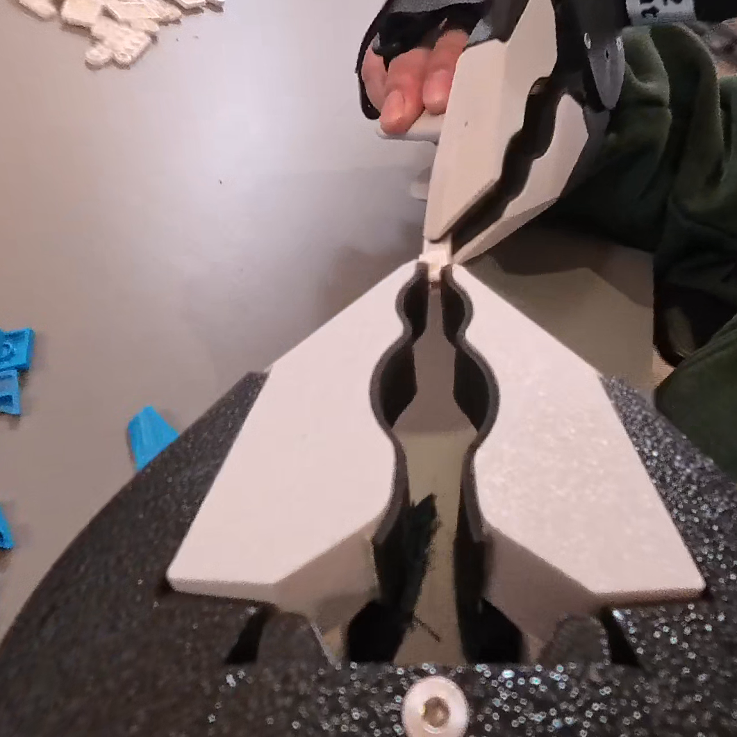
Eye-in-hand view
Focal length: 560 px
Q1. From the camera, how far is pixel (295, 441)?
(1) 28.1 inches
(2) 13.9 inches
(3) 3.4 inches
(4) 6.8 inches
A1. 3

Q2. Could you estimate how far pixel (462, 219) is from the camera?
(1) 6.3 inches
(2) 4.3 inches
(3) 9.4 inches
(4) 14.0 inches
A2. 1

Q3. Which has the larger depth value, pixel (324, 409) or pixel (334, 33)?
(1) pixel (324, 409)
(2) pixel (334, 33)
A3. 2

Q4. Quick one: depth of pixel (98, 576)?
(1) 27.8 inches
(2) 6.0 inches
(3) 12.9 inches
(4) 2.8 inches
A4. 4

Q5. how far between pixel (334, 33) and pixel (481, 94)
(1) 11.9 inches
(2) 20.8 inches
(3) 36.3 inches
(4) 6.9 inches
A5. 1

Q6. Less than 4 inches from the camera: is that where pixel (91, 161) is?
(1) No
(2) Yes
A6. 1

